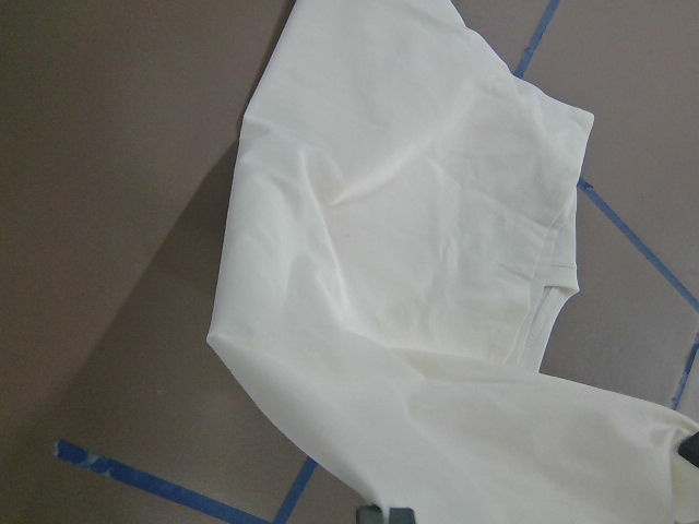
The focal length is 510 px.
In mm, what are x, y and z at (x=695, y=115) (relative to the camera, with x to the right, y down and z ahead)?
(402, -175, 589)

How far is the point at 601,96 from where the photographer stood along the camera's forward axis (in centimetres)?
51.0

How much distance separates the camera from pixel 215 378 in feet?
1.113

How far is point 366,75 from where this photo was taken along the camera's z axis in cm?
37.7

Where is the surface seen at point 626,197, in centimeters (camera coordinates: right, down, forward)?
(29.0, -7.1, 53.2)

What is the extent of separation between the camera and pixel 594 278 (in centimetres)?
51.2

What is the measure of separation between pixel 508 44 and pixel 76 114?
1.160 feet

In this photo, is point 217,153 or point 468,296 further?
point 468,296

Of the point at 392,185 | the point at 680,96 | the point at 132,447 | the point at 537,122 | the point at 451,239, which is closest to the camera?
the point at 132,447

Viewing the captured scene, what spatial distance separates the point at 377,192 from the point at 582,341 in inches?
10.92

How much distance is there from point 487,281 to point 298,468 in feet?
0.713

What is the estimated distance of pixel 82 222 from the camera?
302 mm

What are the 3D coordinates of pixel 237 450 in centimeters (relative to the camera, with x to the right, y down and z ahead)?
(-7.7, 12.7, 34.8)

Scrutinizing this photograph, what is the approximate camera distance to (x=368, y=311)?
0.380 metres

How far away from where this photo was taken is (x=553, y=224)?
478 millimetres

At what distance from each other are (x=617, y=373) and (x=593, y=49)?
1.092ft

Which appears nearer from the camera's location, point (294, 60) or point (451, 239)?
point (294, 60)

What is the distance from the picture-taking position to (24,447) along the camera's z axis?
0.952ft

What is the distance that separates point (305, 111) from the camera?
357 millimetres

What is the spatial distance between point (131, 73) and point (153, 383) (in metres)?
0.193

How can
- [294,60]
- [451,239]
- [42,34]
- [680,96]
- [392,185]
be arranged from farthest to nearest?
[680,96] → [451,239] → [392,185] → [294,60] → [42,34]

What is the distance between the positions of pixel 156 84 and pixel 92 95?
1.50 inches

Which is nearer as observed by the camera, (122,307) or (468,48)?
(122,307)
